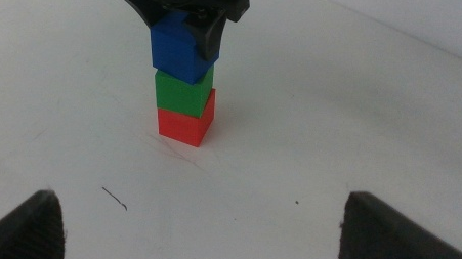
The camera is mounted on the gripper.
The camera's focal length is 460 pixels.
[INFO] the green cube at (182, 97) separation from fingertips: 35 centimetres.
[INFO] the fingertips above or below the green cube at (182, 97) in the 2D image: Below.
